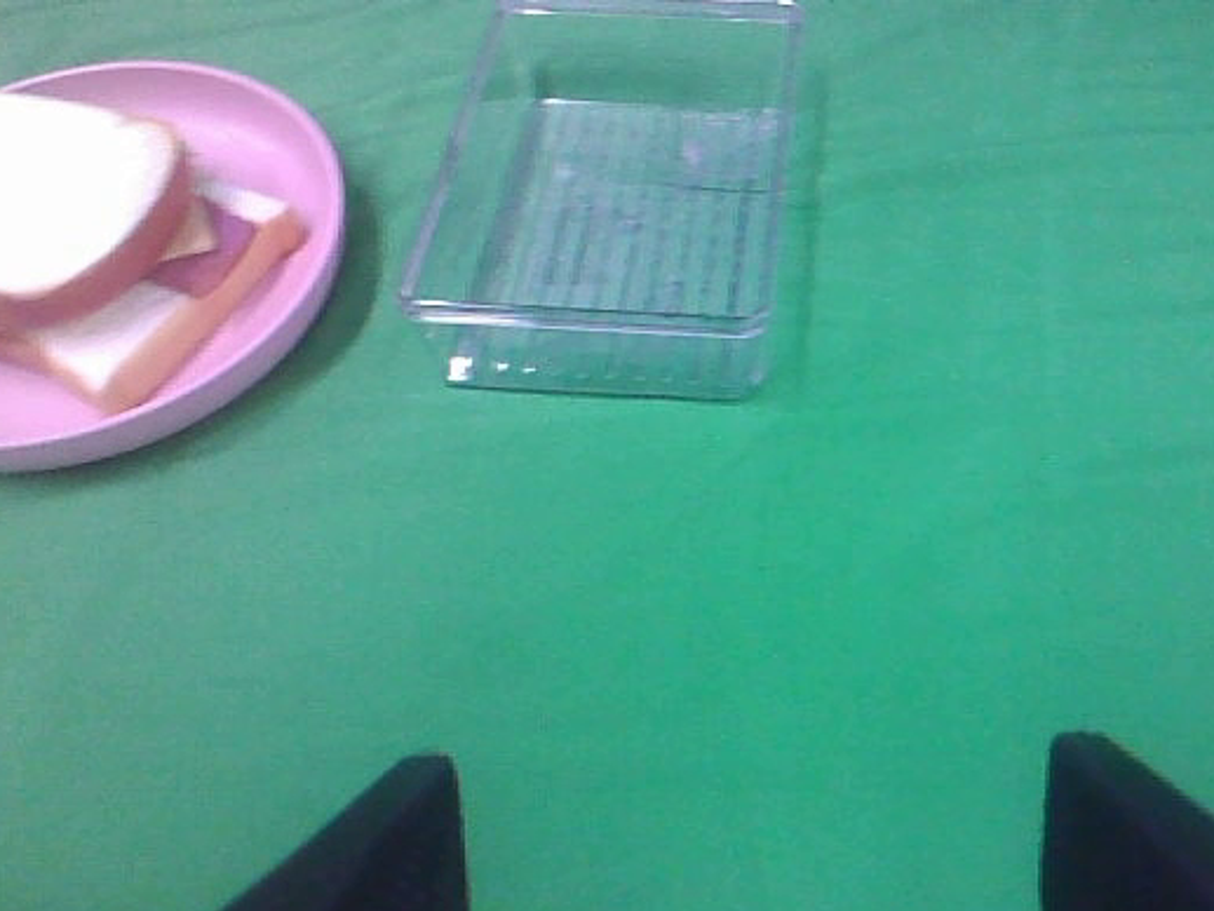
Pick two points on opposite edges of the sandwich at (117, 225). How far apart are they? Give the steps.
True span ≈ 10.6 cm
Edges: (45, 373), (166, 126)
Span in the image = √((166 − 45)² + (373 − 126)²) = 275 px
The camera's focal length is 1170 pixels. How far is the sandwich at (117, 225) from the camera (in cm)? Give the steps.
Distance from the camera = focal length × true span / span in the image = 1170 × 10.6 / 275 = 45.1 cm
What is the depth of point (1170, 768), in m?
0.363
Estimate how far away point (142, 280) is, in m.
0.444
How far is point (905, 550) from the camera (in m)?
0.407
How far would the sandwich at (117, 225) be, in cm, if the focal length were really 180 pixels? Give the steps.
Distance from the camera = focal length × true span / span in the image = 180 × 10.6 / 275 = 6.9 cm
